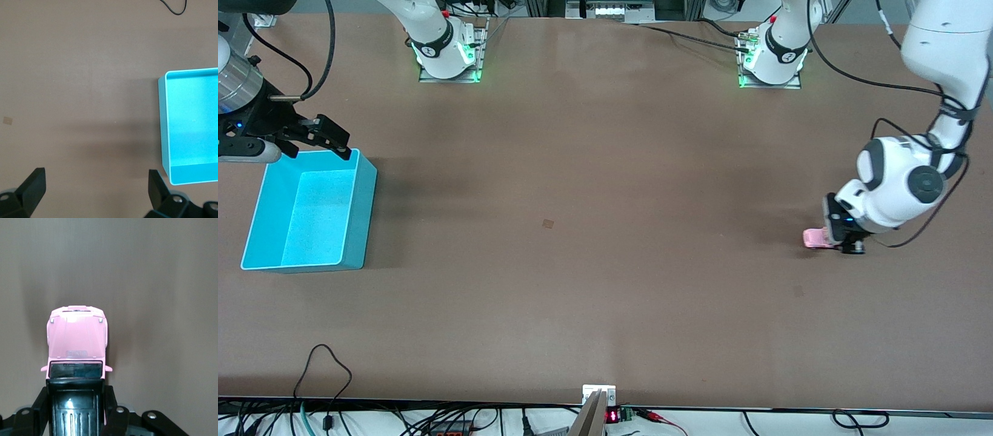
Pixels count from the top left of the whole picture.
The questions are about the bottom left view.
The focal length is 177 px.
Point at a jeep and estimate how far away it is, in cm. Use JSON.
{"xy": [76, 340], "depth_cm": 12.6}
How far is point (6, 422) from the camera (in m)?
0.11
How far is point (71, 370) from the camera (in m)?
0.12
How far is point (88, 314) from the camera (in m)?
0.12
